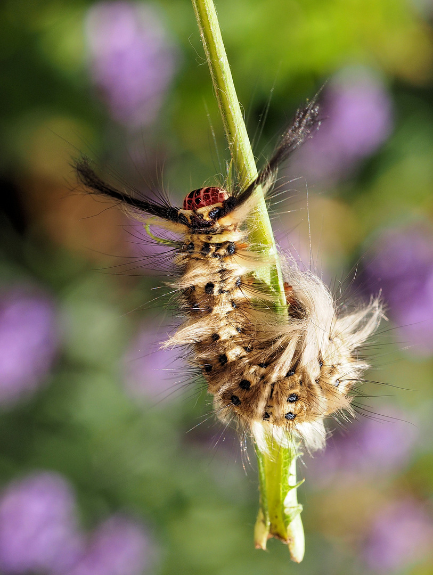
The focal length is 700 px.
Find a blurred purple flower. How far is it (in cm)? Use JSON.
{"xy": [346, 126], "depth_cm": 14.3}
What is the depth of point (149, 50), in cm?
13.2
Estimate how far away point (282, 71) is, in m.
0.143
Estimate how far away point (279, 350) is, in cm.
6.3
